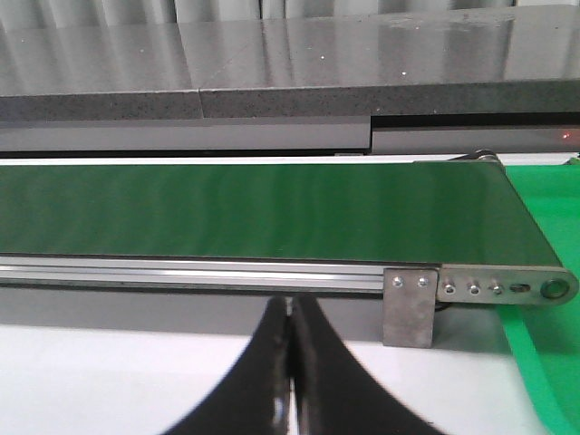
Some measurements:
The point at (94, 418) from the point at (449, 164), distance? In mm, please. 341 mm.
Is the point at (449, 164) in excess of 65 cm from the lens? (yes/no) No.
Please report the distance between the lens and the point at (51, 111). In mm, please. 617 mm.
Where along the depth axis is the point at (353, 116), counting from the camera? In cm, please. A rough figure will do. 57 cm.
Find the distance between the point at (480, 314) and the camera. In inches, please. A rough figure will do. 13 in.
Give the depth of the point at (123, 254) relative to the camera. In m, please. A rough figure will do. 0.32 m.
